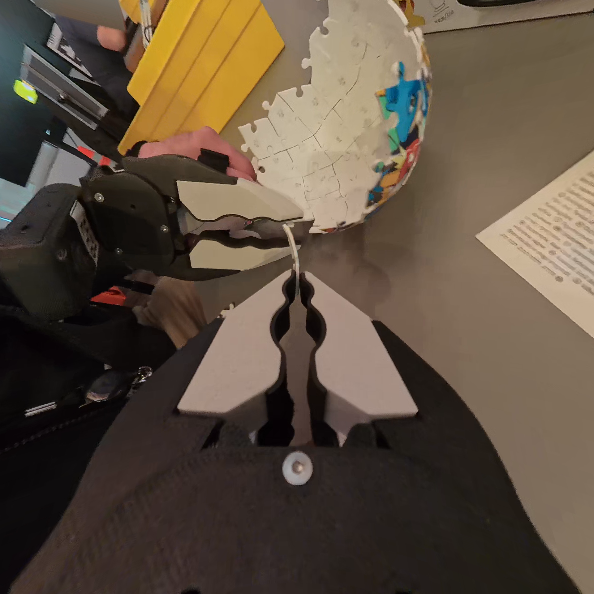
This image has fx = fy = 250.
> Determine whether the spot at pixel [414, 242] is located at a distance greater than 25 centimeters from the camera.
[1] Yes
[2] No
[2]
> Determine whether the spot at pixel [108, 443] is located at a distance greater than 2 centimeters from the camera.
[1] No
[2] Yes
[2]
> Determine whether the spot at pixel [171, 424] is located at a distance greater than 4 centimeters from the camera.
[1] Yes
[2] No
[1]
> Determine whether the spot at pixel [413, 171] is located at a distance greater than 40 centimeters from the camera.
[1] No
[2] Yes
[1]
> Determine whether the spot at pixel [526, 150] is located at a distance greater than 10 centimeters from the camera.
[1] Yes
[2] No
[1]
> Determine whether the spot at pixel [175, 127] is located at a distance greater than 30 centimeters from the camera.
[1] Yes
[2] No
[1]
